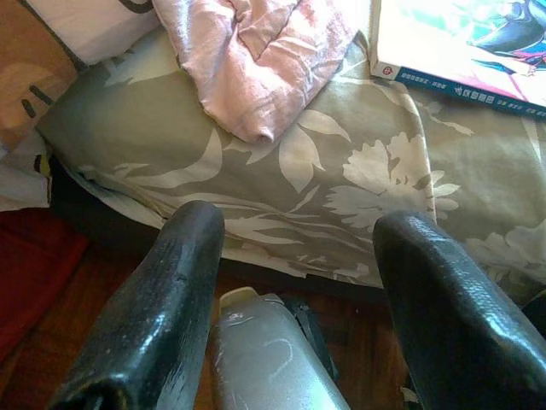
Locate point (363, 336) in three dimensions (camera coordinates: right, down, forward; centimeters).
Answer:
(15.7, 23.6, 60.4)

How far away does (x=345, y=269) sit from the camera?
1.288 feet

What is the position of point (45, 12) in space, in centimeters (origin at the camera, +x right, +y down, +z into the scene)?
(-12.7, -10.6, 19.1)

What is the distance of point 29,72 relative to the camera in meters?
0.20

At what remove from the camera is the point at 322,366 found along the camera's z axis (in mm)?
188

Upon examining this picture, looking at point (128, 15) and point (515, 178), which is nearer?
point (128, 15)

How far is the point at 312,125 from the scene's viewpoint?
0.814 ft

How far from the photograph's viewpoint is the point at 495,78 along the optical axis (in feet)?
0.83

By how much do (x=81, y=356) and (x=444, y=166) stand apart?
262 mm

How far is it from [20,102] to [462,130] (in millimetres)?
296

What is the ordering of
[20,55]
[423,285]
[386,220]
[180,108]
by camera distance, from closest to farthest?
1. [423,285]
2. [386,220]
3. [20,55]
4. [180,108]

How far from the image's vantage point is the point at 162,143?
9.95 inches

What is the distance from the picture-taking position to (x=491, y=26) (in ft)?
0.91

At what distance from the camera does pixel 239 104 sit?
0.22 m

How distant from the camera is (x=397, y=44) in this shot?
0.25 metres

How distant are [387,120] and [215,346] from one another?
7.75 inches

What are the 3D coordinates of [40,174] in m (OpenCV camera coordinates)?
(-0.200, -0.024, 0.292)

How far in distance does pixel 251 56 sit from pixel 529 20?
0.25 metres

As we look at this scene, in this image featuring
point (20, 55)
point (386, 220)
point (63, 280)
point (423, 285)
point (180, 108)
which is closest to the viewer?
point (423, 285)

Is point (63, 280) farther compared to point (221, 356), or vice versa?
point (63, 280)

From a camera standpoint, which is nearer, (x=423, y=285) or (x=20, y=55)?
(x=423, y=285)

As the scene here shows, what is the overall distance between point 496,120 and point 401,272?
0.23m

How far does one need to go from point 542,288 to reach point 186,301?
0.39 meters
